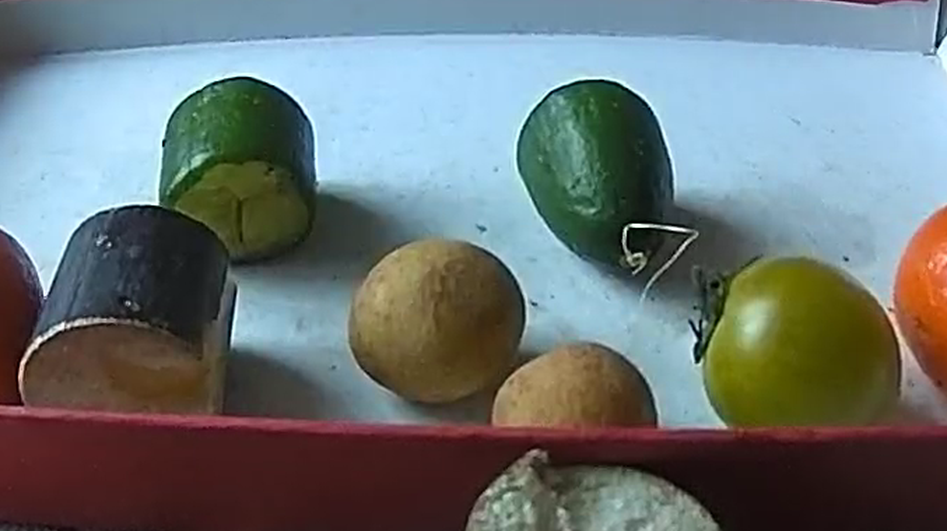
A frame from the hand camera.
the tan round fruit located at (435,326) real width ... 3.0 centimetres
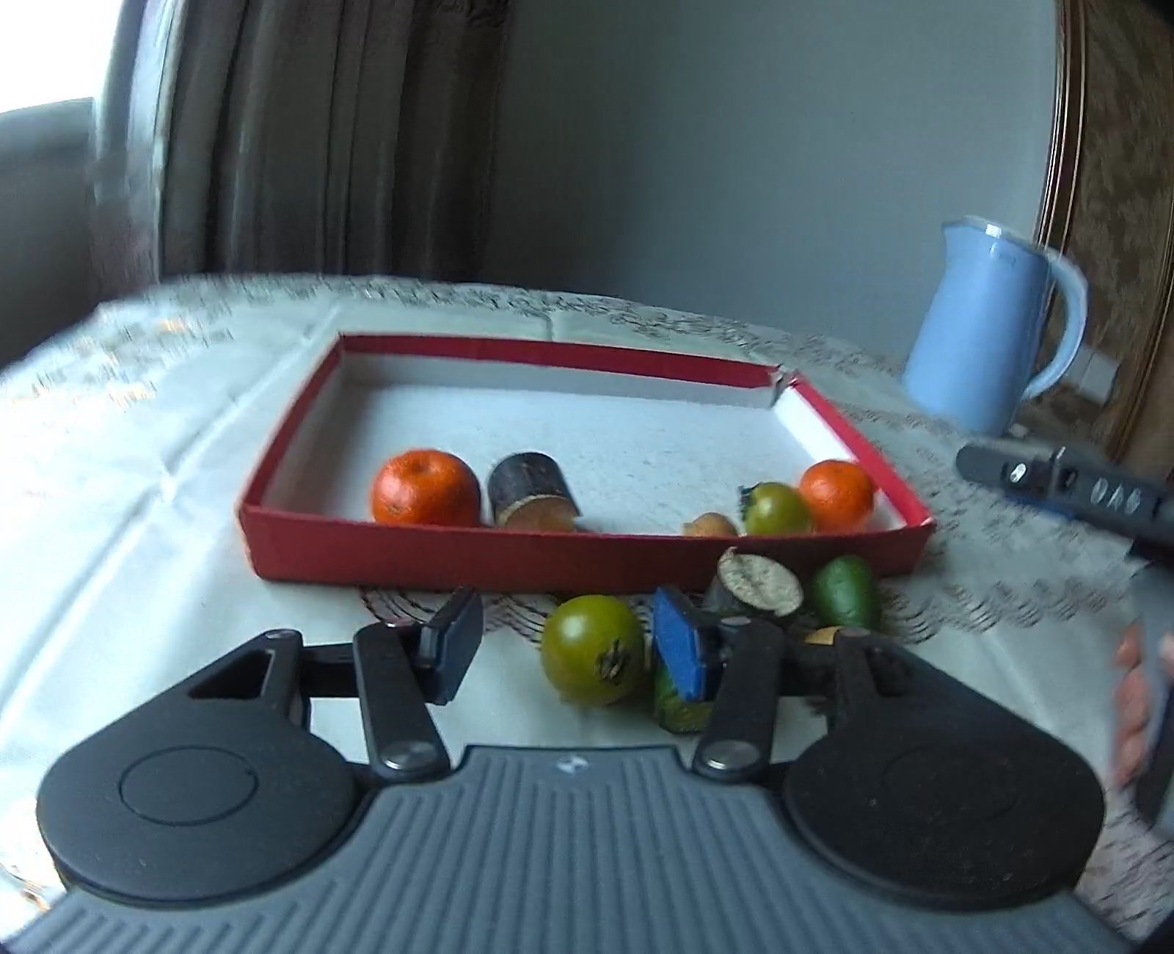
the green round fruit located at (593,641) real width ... 3.2 centimetres
